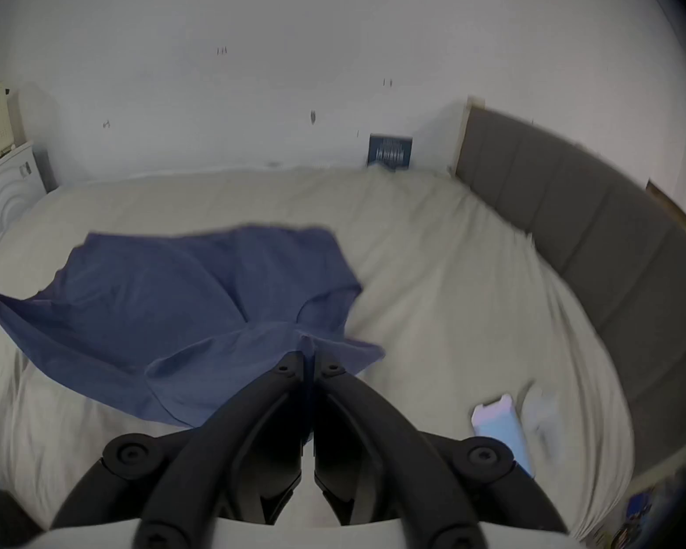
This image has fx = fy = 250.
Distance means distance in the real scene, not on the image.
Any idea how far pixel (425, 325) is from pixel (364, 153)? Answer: 83.8 centimeters
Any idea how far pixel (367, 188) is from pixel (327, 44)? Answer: 59.7 centimeters
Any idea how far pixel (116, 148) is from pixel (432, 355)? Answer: 148.7 centimeters
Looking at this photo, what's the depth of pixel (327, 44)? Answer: 62.6 centimeters
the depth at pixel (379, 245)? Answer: 44.0 centimeters
